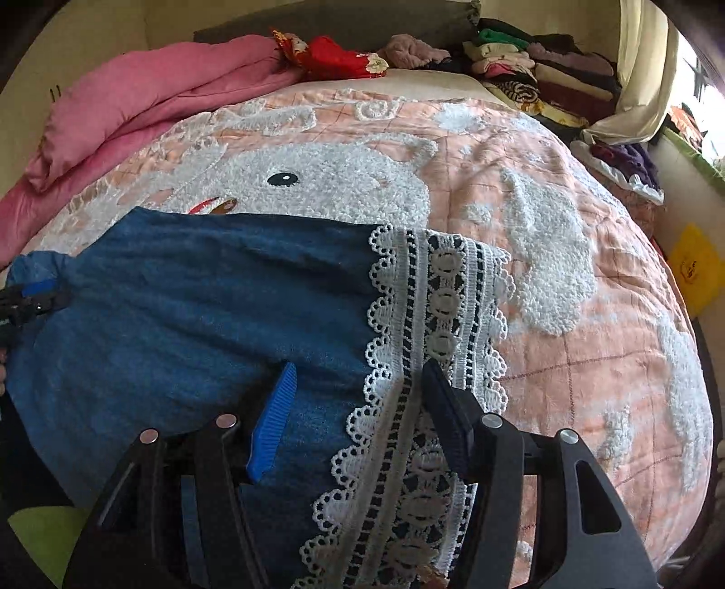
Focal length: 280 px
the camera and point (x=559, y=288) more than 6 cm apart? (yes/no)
Yes.

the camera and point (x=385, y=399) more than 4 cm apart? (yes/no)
Yes.

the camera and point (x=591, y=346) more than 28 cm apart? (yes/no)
No.

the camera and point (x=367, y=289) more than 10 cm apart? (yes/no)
Yes.

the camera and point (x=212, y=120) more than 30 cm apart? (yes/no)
Yes.

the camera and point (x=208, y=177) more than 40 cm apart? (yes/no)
No.

